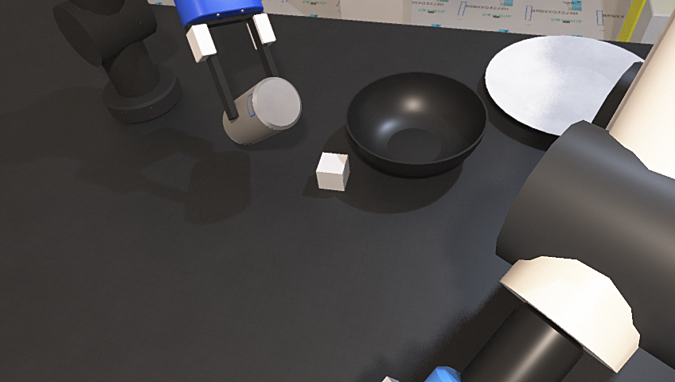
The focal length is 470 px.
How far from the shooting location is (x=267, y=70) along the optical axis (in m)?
0.646

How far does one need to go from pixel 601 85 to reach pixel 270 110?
53.7 cm

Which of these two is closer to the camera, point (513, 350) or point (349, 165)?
point (513, 350)

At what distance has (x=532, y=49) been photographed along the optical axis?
2.665 ft

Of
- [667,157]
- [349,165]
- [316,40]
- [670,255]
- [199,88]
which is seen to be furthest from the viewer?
[316,40]

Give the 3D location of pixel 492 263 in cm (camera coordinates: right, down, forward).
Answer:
(18.5, 8.7, 56.8)

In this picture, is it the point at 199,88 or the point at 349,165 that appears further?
the point at 199,88

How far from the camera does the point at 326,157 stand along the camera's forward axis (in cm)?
65.8

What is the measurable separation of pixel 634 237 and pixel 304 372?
36.0 centimetres

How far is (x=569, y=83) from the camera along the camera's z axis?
0.765 metres

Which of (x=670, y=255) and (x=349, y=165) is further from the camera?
(x=349, y=165)

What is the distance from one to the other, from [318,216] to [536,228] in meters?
0.390

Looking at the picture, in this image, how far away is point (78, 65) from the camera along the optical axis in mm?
942

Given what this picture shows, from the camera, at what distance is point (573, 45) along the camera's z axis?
31.78 inches

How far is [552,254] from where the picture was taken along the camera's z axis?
277mm

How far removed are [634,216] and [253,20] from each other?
52.3cm

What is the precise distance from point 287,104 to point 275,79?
3.3 centimetres

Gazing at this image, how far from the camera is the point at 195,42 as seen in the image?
0.589 metres

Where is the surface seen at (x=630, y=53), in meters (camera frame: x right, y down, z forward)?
(0.474, -0.222, 0.768)

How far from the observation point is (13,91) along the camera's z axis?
0.902m

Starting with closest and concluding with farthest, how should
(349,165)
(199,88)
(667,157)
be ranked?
1. (667,157)
2. (349,165)
3. (199,88)

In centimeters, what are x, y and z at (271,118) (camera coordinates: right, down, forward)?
(-8.0, -8.7, 57.4)

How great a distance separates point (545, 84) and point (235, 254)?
55.6 centimetres
